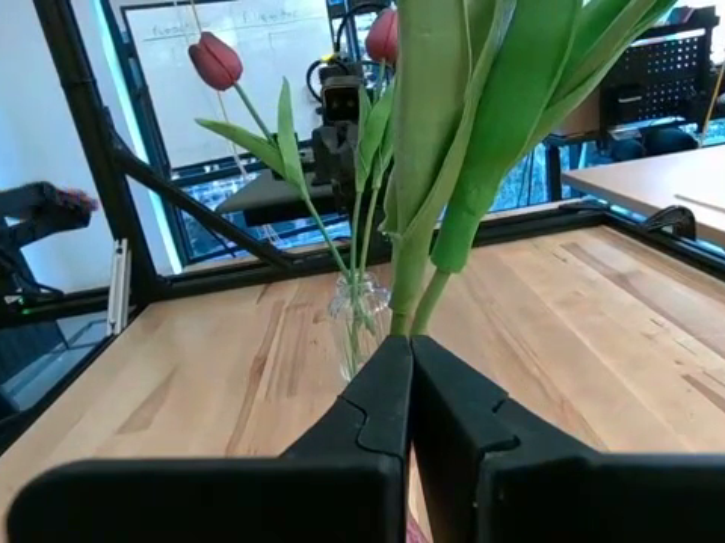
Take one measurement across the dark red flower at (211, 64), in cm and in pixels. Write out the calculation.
Real size ≈ 3.5 cm
Edges: (200, 76), (229, 47)
Apparent size = √((229 − 200)² + (76 − 47)²) = 41 px
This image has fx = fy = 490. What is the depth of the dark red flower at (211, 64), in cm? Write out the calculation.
Distance from the camera = focal length × real size ÷ apparent size = 490 × 3.5 ÷ 41 = 41.8 cm
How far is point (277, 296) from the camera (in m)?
0.719
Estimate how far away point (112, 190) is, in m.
0.716
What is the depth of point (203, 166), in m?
3.156
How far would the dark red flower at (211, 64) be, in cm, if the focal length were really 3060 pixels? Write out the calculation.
Distance from the camera = focal length × real size ÷ apparent size = 3060 × 3.5 ÷ 41 = 261.2 cm
